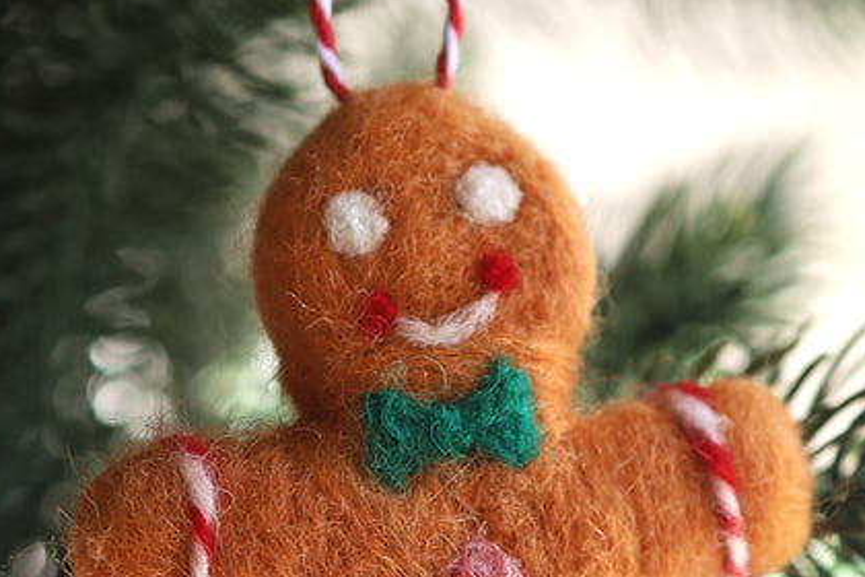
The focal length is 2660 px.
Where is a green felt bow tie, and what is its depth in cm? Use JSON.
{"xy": [450, 427], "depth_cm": 25.6}
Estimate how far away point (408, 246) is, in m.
0.256
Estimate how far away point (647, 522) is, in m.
0.258
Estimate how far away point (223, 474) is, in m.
0.254
